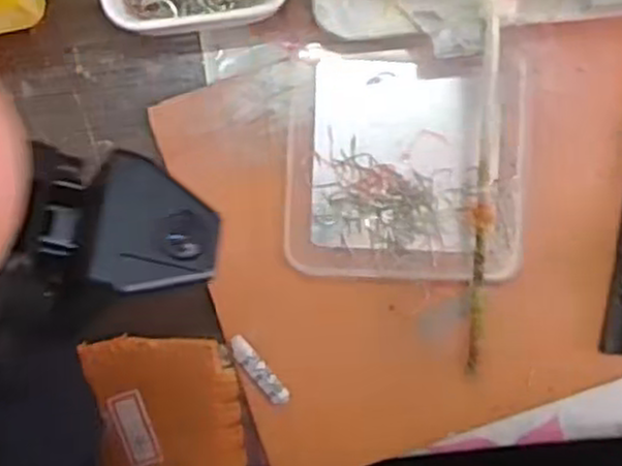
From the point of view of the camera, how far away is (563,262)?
36.1 cm

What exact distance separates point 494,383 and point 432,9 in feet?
0.552

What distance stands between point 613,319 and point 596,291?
0.047 ft

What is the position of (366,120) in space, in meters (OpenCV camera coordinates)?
(0.025, -0.051, 0.357)

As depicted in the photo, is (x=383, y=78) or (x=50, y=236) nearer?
(x=50, y=236)

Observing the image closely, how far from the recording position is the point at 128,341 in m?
0.347

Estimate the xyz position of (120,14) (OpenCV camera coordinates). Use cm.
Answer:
(-8.3, -9.5, 33.4)

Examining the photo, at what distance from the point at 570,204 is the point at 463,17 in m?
0.098

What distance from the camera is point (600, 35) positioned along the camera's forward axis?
1.177 ft

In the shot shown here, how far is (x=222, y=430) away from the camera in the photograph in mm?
348

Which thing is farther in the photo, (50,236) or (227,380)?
(227,380)

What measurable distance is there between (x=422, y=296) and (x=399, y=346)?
0.025 m

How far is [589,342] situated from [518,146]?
9.5 cm

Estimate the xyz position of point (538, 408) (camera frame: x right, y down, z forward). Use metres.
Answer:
(0.105, 0.081, 0.364)

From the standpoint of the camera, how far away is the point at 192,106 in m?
0.354

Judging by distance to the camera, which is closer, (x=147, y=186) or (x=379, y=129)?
(x=147, y=186)

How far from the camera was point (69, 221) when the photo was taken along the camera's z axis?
17.6 centimetres

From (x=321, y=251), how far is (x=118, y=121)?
113 mm

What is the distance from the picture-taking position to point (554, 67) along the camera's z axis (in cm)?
35.9

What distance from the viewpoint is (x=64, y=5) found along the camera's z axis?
355 millimetres

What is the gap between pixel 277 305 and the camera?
35.5 cm
